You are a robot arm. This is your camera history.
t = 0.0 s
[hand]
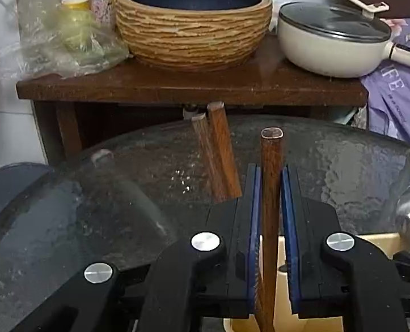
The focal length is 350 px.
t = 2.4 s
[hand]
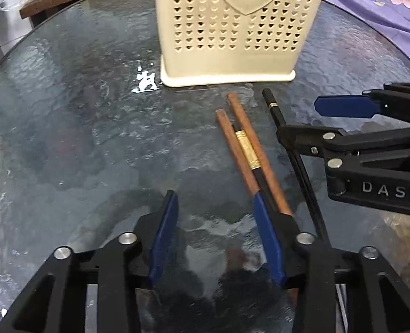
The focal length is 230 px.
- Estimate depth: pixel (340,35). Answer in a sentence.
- Looking through the camera, pixel (340,35) is about 28.3cm away.
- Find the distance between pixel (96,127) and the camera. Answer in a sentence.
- The distance from the camera to pixel (96,127) is 16.9cm.
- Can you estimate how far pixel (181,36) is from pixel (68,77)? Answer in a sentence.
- Pixel (68,77) and pixel (181,36) sit about 14.2cm from each other.
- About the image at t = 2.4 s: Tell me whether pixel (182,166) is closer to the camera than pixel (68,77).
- yes
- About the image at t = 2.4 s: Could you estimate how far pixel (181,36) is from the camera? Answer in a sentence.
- The distance from the camera to pixel (181,36) is 15.1cm.
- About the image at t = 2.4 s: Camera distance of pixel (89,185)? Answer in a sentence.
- The estimated depth of pixel (89,185) from the camera is 14.5cm.
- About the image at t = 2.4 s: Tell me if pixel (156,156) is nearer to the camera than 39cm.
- yes
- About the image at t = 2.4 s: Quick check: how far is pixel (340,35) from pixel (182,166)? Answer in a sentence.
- The real-world distance between pixel (340,35) and pixel (182,166) is approximately 34.7cm.
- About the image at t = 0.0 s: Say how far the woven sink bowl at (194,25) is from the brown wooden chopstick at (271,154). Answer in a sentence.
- In the real scene, the woven sink bowl at (194,25) and the brown wooden chopstick at (271,154) are separated by 57.1cm, point to point.
